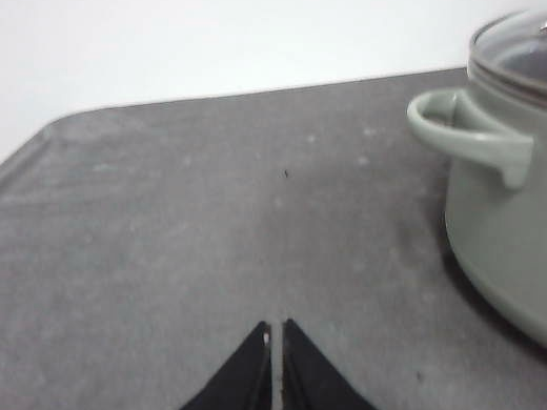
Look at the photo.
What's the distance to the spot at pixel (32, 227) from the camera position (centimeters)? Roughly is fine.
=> 44 cm
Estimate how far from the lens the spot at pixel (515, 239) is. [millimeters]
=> 221 mm
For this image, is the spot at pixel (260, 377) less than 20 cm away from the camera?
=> yes
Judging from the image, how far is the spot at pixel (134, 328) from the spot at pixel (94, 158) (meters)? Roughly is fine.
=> 0.32 m
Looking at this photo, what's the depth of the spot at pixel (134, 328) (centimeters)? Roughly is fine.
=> 31 cm
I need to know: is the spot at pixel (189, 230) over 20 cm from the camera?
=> yes
